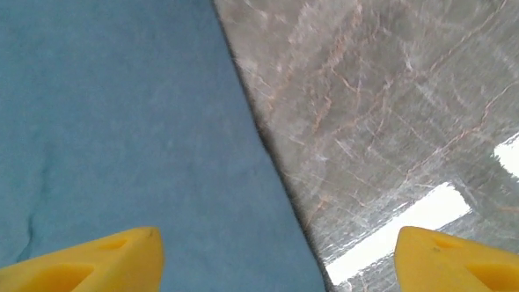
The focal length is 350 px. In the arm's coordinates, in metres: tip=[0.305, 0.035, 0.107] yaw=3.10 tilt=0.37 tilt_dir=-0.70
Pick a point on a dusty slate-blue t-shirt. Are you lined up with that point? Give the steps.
Dusty slate-blue t-shirt: pixel (124, 129)
Going straight down, the gripper lands at: (330, 142)
Offset right in the picture ≈ -0.122 m
Offset up in the picture ≈ 0.000 m
Picture right, in the arm's axes = (cos(yaw), sin(yaw)) = (cos(3.10), sin(3.10)) = (-0.999, 0.042)
Picture up, in the arm's axes = (-sin(yaw), cos(yaw)) = (-0.042, -0.999)
Move = offset right · picture right + offset up · picture up = -0.122 · (-0.999, 0.042) + 0.000 · (-0.042, -0.999) = (0.122, -0.005) m
Goal = tip + move = (0.305, 0.035) + (0.122, -0.005) = (0.427, 0.030) m
Distance to move = √(0.122² + (-0.005)²) = 0.122 m
Lined up (within 0.02 m)? 0.122 ≥ 0.02, so no
